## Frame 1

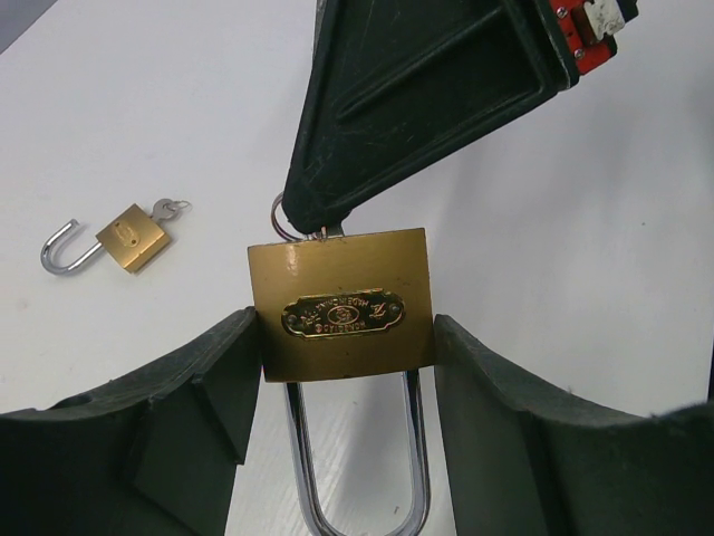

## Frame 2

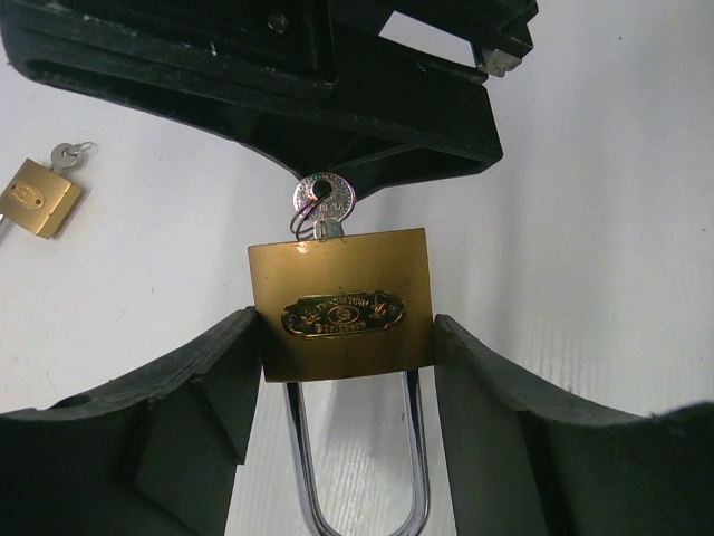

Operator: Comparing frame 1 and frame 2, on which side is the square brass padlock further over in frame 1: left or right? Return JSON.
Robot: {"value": "left"}
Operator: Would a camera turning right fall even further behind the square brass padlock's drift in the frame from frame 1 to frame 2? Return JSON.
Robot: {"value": "no"}
